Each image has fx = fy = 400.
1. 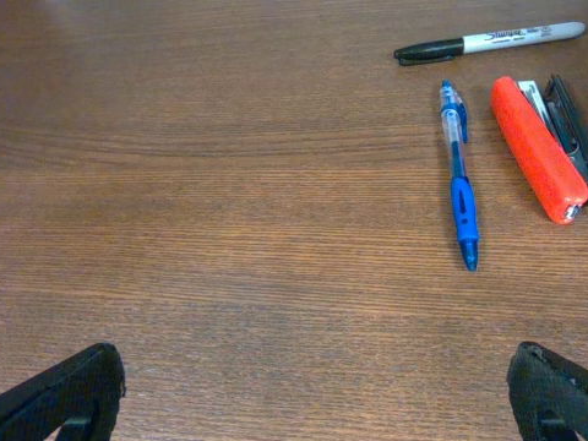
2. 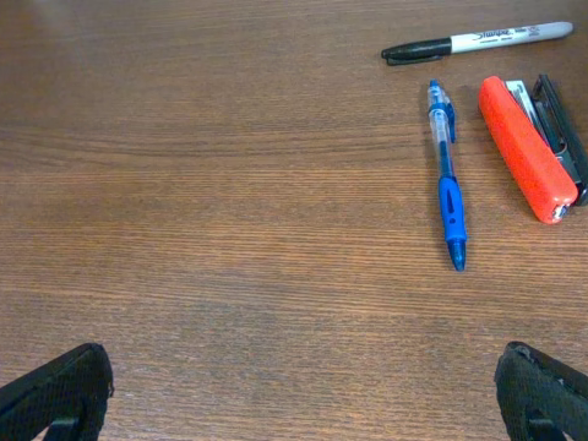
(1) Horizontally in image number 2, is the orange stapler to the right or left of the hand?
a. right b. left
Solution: a
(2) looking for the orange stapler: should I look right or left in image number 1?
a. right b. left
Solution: a
